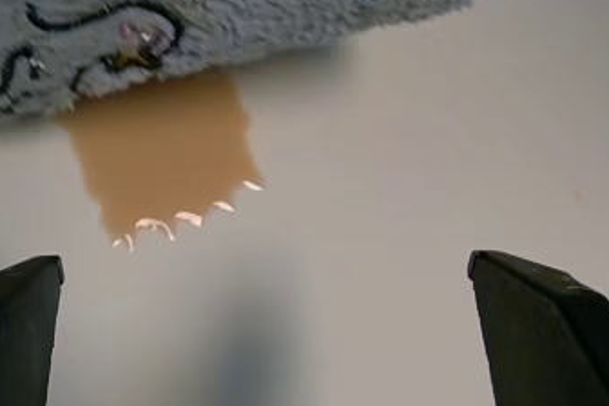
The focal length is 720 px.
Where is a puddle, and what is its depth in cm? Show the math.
Pixel: (164, 149)
Edge pixels: (87, 187), (249, 122)
Span in pixels = sqrt((249 - 87)^2 + (187 - 122)^2) = 175 px
Physical span ≈ 4.7 cm
Distance = focal length * physical span / span in pixels = 720 * 4.7 / 175 = 19.3 cm
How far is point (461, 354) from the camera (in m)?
0.19
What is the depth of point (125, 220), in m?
0.18
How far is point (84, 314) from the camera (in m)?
0.17
